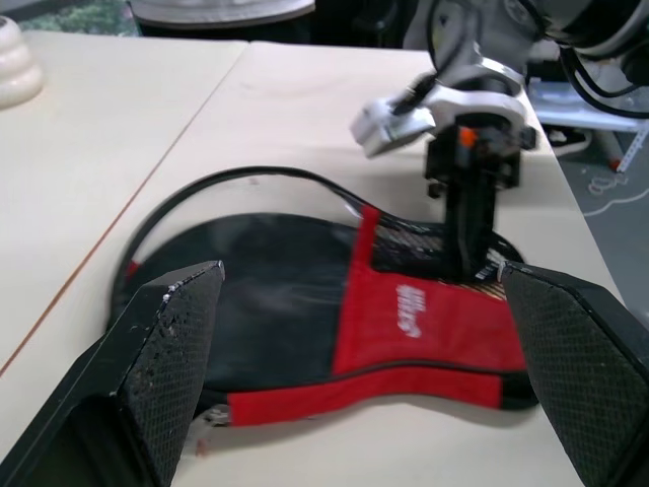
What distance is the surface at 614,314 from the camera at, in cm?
6.8 centimetres
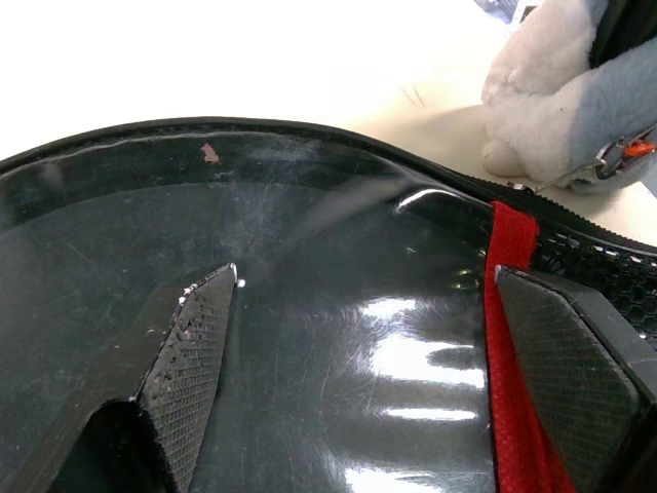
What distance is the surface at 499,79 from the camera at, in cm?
15.3 centimetres
